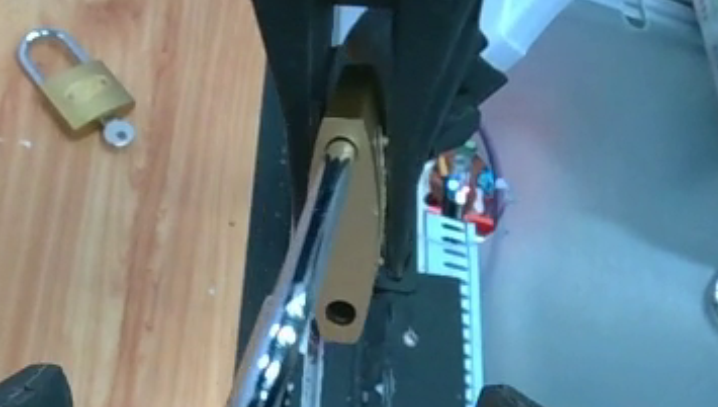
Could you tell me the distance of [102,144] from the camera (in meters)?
0.548

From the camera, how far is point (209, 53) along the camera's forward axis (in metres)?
0.624

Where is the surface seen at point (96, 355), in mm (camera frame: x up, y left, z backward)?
(-85, 148, -473)

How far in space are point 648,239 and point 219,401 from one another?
374mm

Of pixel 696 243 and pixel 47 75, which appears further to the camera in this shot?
pixel 696 243

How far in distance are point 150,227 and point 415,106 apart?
0.349m

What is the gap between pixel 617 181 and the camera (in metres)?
0.718

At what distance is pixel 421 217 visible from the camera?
618 millimetres

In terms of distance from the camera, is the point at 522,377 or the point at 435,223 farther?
the point at 435,223

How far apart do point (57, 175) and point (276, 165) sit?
147 mm

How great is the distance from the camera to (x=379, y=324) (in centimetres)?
55.3

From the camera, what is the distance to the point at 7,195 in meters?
0.503

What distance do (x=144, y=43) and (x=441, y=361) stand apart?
296mm

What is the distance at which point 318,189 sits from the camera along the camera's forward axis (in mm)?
200

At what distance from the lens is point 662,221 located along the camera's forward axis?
0.713 meters

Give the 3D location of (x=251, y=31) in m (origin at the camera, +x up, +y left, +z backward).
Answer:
(0.125, 0.081, -0.652)

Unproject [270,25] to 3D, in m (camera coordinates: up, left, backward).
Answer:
(0.041, 0.021, -0.208)

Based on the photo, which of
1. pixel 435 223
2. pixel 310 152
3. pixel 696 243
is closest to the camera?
pixel 310 152

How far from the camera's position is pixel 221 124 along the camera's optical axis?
1.951 ft

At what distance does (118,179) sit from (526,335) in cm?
29.0

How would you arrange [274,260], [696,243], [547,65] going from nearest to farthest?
[274,260] → [696,243] → [547,65]

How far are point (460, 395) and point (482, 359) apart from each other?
0.037 metres

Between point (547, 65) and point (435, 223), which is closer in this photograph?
point (435, 223)
